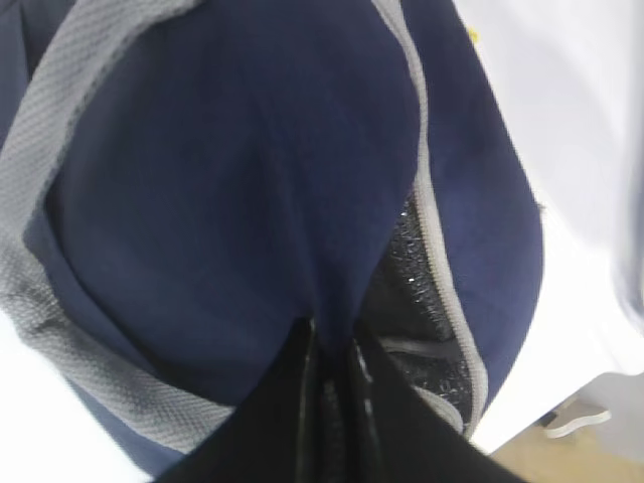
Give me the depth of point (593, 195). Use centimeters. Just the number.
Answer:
49.3
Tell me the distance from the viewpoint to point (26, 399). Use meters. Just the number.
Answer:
0.272
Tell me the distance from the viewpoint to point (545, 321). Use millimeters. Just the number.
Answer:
444
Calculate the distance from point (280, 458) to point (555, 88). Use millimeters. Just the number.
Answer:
509
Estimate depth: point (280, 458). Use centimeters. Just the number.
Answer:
6.6
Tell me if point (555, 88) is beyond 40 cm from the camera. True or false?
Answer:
true
